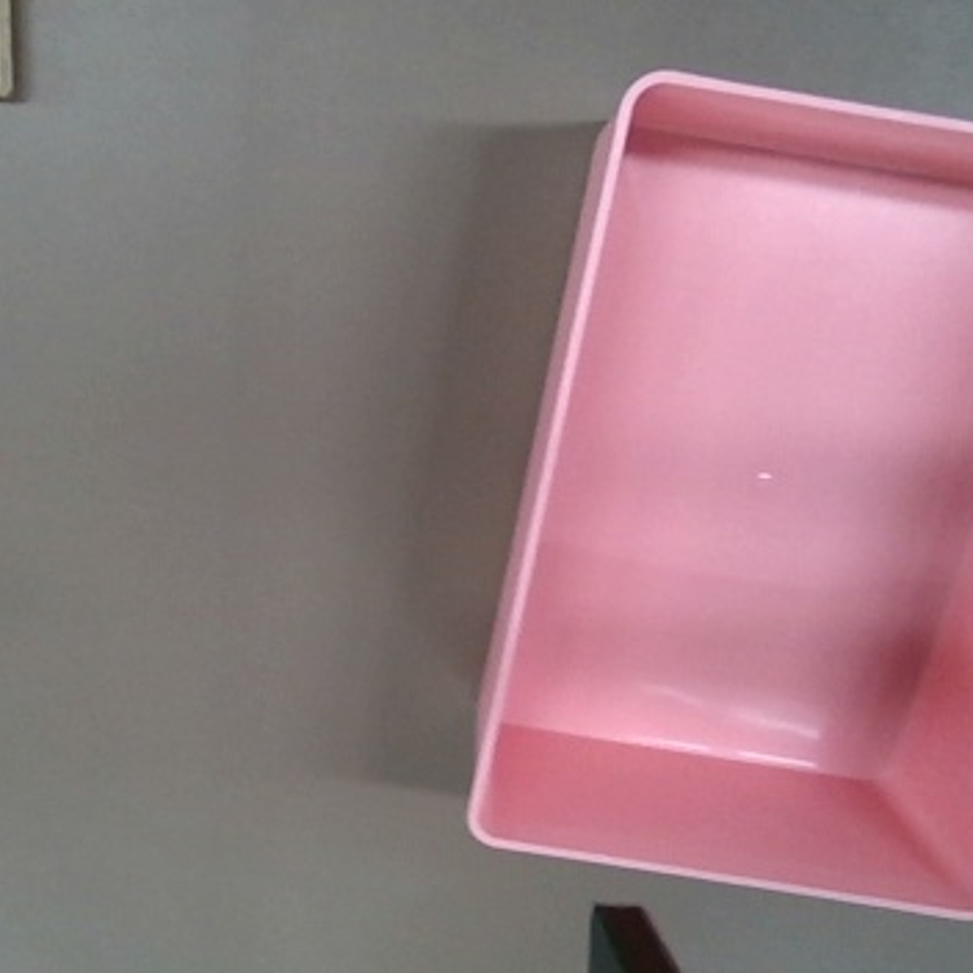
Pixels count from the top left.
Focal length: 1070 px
> Need the left-right offset of the pink bin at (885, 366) wrt the fingertips. In inches, please. Leave out the unit. Positive means left.
-10.3
> Looking down the gripper's axis, how far ahead of the tips is the pink bin, in inches? Leave out the unit.
13.6
> In the eye-in-hand camera, how far vertically is the pink bin from the gripper's approach line, in inches? Leave out the unit. Count up as positive.
+3.9
